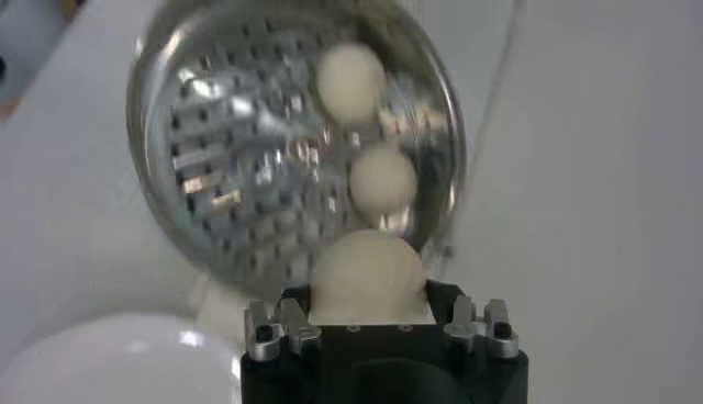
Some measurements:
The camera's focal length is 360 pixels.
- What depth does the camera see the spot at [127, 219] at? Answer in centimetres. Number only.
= 41.6
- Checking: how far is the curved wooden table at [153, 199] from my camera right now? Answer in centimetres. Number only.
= not in this picture
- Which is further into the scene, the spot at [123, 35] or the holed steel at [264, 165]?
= spot at [123, 35]
